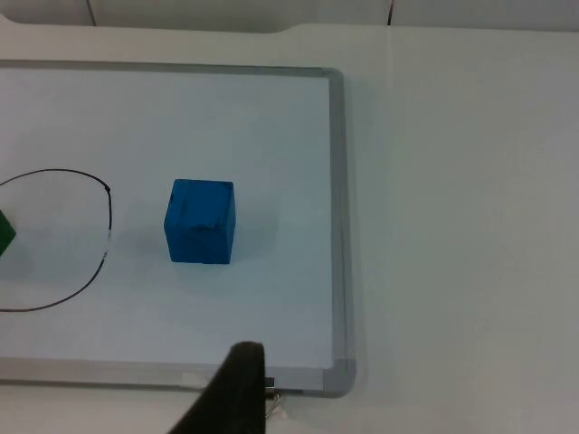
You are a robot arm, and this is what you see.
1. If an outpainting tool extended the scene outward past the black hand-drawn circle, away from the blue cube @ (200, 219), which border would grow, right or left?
left
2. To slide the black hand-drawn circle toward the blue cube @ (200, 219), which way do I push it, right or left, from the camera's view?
right
